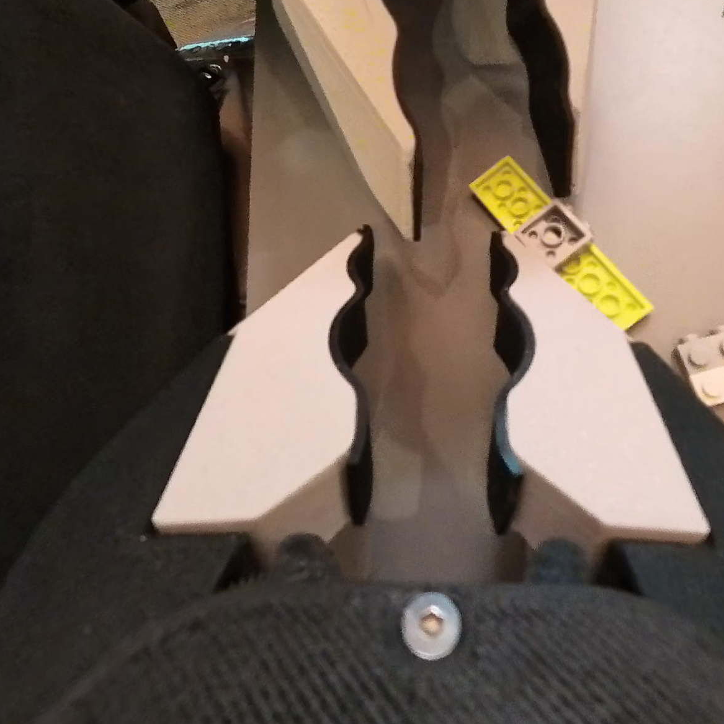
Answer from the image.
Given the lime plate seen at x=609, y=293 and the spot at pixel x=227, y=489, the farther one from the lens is the lime plate seen at x=609, y=293.
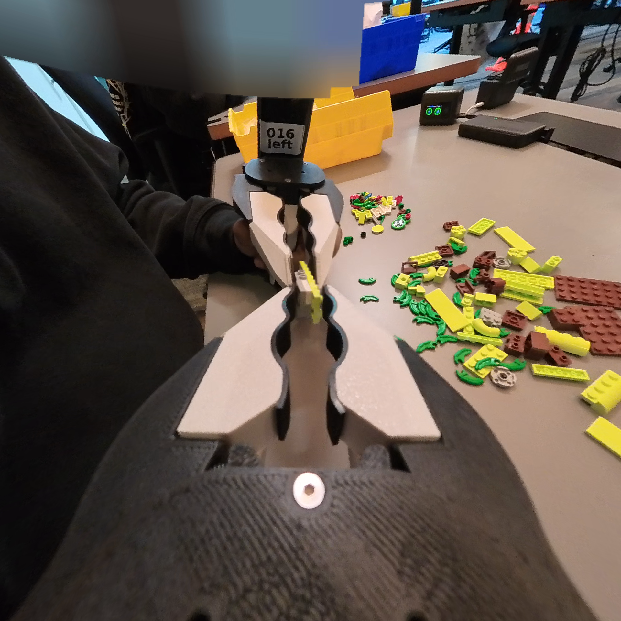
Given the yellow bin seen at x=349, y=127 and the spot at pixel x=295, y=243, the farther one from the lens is the yellow bin seen at x=349, y=127.
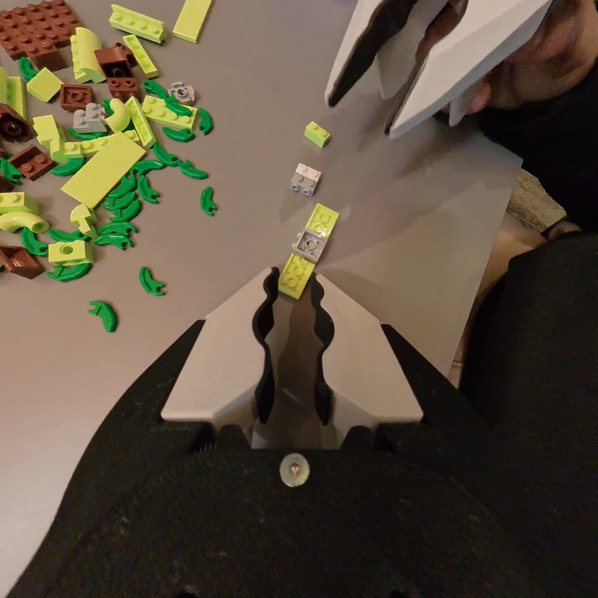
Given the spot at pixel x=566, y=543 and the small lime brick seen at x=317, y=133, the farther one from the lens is the small lime brick seen at x=317, y=133.
